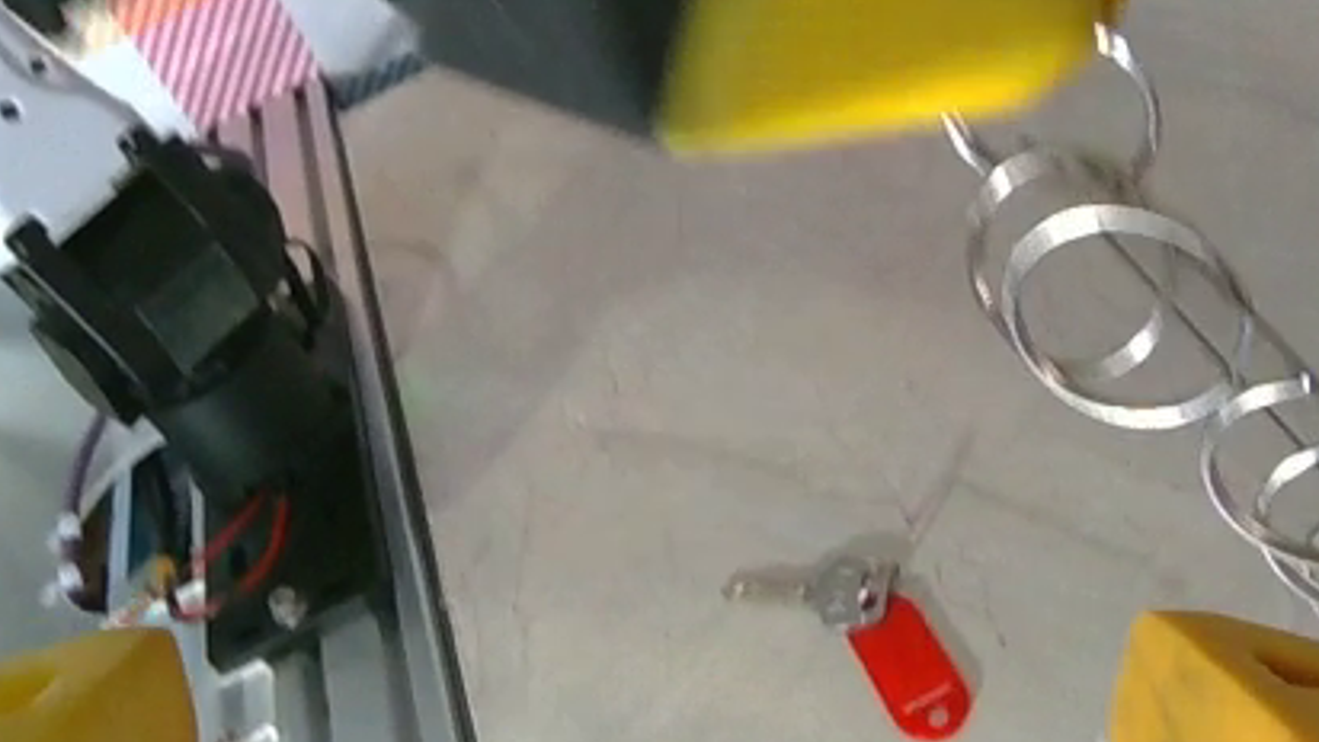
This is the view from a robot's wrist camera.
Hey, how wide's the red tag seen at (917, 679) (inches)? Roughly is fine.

1

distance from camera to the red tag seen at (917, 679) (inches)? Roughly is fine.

14

